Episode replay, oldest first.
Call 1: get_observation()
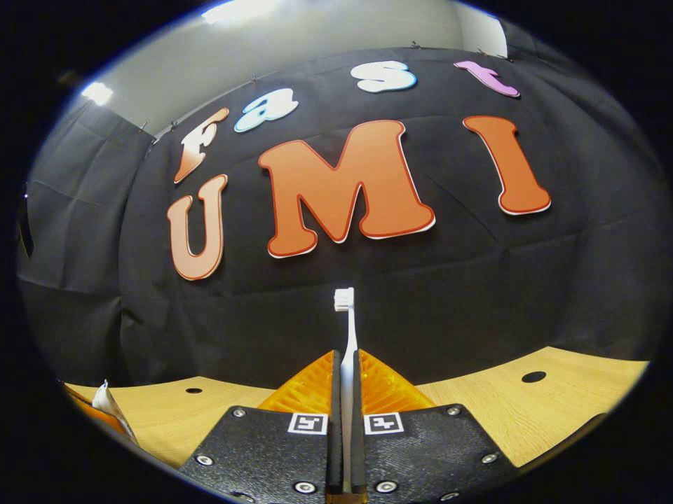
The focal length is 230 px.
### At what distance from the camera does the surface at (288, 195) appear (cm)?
47.1 cm

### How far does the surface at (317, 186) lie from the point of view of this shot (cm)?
45.6 cm

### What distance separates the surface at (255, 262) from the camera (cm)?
48.1 cm

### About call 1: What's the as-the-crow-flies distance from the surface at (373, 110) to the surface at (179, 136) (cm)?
79.6 cm

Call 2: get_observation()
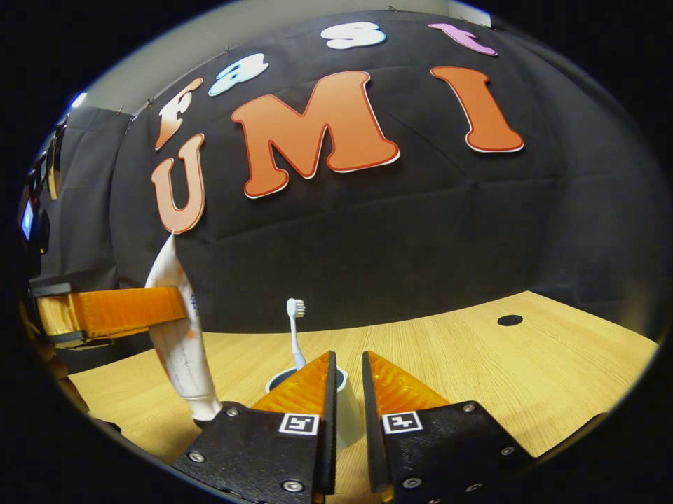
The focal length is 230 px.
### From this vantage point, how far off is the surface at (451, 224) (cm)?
41.1 cm

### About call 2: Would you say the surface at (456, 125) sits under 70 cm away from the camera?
yes

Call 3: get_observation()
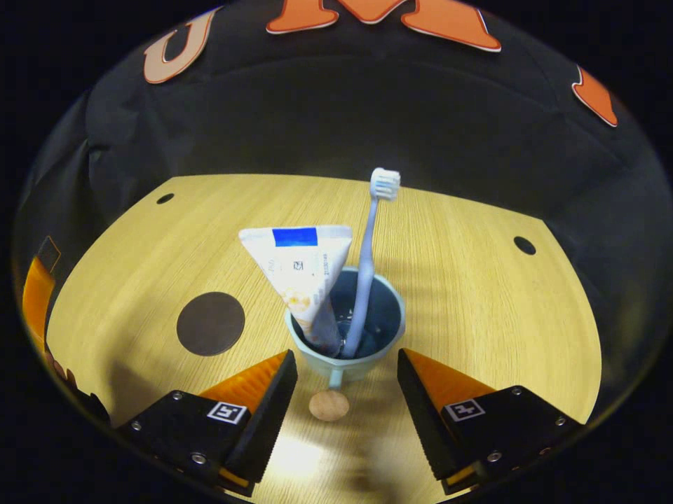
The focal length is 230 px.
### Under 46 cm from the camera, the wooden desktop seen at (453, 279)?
yes

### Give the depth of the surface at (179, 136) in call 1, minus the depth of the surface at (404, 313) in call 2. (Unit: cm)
18.6 cm

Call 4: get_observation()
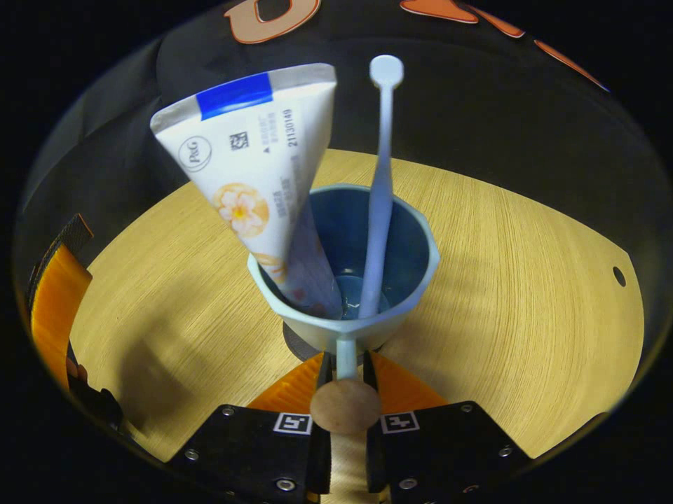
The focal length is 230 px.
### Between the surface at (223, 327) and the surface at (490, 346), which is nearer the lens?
the surface at (490, 346)

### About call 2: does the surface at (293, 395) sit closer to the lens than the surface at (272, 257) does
yes

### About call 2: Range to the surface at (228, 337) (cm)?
55.0 cm

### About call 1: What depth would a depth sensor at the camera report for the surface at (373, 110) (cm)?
45.7 cm

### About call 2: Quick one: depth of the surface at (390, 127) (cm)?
39.4 cm

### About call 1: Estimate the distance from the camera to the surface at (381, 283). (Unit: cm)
41.5 cm

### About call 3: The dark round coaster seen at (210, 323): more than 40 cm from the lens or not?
no

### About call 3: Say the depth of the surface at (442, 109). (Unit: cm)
26.3 cm

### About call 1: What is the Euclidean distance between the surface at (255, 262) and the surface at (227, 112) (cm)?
65.0 cm

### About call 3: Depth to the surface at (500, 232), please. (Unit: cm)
31.4 cm

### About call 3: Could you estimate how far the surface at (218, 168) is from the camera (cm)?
46.7 cm

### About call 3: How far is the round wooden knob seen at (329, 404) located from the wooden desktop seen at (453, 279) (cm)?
22.4 cm

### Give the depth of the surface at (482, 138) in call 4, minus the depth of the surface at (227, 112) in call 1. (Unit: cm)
-33.6 cm

